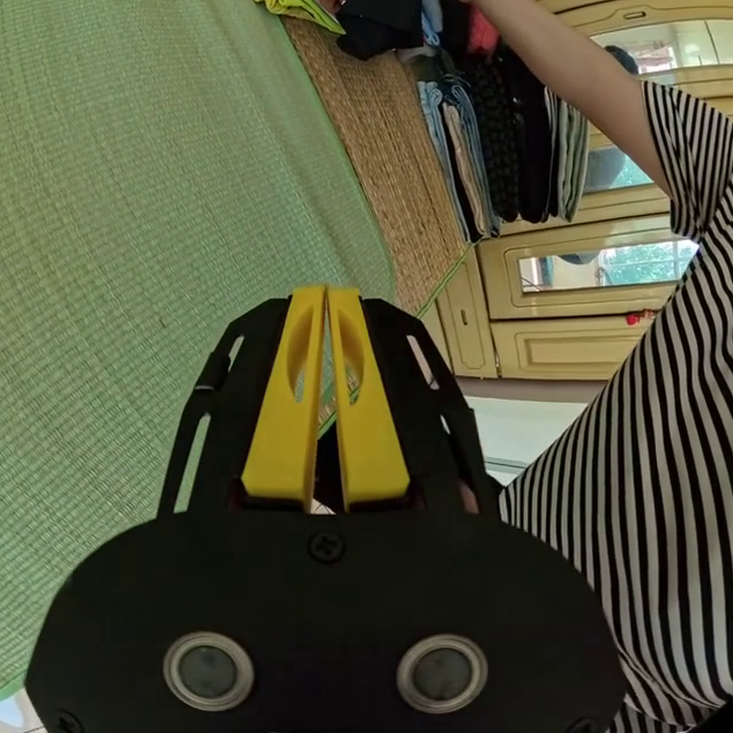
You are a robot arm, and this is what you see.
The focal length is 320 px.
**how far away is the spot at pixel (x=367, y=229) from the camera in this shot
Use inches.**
Around 17.6 in.

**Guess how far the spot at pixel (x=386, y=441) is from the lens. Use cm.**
Around 7.6 cm.

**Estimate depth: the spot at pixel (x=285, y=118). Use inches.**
It's about 12.4 in away.

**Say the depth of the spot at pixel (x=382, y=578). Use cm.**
The spot at pixel (x=382, y=578) sits about 5.1 cm away.

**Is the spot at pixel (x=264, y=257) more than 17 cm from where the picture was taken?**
yes

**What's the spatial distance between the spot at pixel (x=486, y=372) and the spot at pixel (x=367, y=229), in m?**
1.332 m

